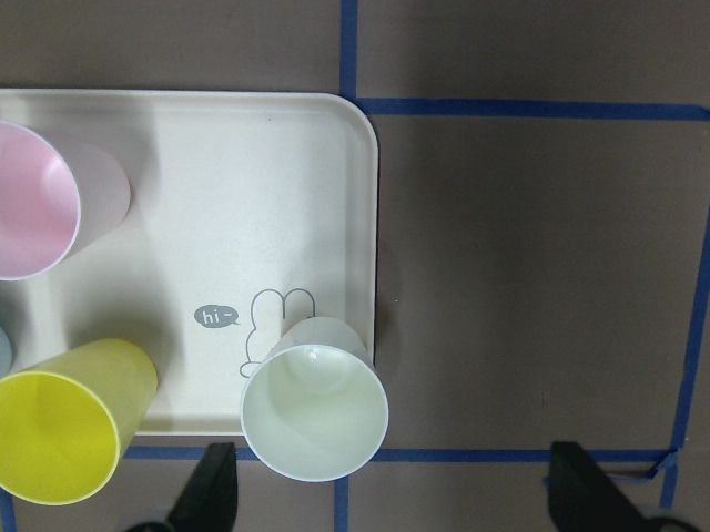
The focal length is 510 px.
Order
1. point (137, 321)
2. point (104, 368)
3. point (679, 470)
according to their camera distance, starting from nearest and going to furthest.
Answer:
1. point (104, 368)
2. point (137, 321)
3. point (679, 470)

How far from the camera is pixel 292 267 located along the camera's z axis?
1.095 ft

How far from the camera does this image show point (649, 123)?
320 millimetres

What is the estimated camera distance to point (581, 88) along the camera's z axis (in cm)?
31.5

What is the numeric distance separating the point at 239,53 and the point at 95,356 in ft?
0.646

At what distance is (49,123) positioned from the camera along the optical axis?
12.20 inches

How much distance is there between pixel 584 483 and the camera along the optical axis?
124 mm

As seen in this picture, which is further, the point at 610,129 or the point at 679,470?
the point at 679,470

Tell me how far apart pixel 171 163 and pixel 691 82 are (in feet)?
1.065

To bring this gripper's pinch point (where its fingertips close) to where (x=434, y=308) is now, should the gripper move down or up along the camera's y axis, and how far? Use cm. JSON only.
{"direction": "up", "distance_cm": 3.0}

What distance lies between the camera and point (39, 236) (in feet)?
0.954

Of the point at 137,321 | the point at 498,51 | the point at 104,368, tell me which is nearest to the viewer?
the point at 104,368

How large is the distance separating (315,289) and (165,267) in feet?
0.319

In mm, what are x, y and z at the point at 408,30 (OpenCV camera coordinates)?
(30, -142, 306)

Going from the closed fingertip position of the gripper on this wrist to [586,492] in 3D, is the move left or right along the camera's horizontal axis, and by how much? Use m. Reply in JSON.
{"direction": "right", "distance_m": 0.042}

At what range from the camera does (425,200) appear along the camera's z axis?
32.8cm

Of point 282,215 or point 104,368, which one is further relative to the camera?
point 282,215

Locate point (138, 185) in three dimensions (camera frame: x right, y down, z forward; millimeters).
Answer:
(-137, -51, 320)

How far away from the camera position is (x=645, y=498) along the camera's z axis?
37.7 cm

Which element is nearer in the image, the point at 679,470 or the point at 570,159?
the point at 570,159

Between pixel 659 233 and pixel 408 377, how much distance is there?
190 mm

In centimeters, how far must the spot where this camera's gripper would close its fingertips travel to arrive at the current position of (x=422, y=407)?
20.4

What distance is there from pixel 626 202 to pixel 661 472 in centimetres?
20.2

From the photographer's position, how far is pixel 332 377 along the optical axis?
351 mm

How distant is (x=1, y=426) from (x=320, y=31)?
281 millimetres

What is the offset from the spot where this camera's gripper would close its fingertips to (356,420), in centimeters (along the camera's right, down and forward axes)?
(-1.3, 3.1, 13.8)

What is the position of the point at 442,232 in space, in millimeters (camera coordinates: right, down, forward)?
(54, -23, 332)
